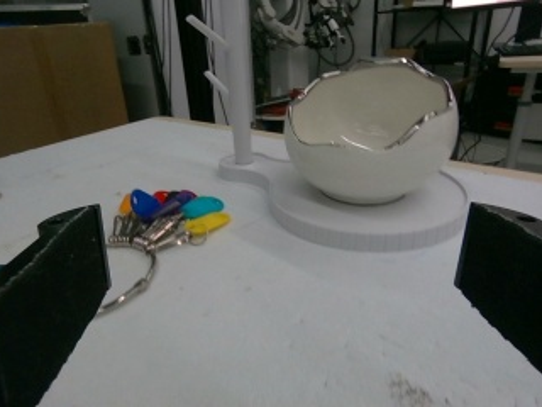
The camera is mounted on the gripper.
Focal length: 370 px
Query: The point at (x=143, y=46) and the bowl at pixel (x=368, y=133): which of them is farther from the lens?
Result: the point at (x=143, y=46)
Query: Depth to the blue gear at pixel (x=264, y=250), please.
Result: no blue gear visible
